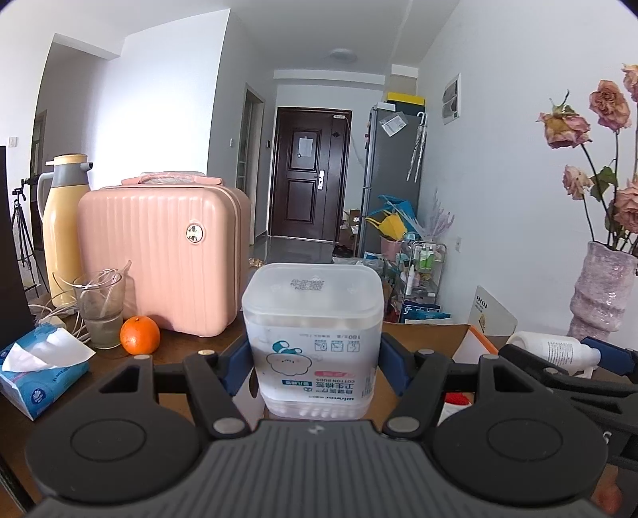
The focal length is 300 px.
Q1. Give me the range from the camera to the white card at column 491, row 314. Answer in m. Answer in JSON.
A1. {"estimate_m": 1.19}

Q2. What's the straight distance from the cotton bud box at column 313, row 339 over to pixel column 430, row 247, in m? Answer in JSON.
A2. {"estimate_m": 1.89}

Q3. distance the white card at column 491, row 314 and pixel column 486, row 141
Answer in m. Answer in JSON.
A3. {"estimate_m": 0.94}

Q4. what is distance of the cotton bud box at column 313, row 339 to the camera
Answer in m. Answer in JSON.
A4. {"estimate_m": 0.12}

